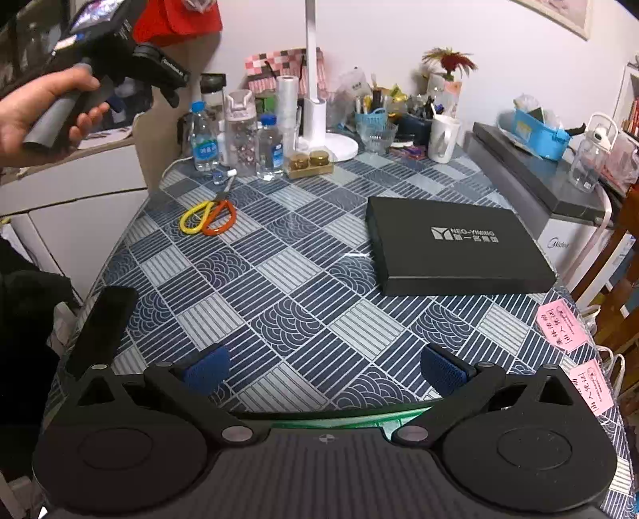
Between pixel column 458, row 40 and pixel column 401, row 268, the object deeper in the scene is pixel column 458, row 40.
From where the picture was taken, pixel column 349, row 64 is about 32.2 inches away.
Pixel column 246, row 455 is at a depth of 1.9 inches.
